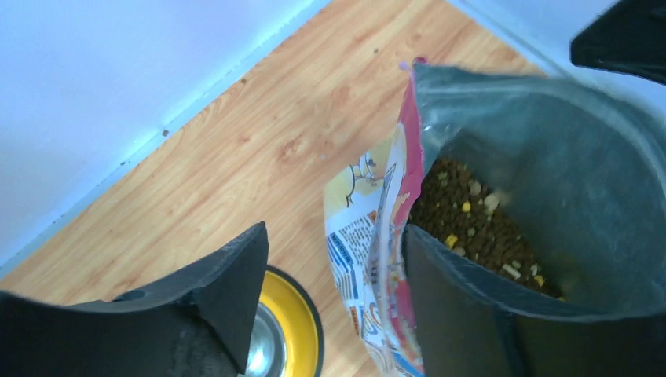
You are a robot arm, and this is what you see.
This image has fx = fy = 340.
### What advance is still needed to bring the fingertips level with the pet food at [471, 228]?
About 9.8cm.

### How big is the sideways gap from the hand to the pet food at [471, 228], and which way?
Right by 12.9cm.

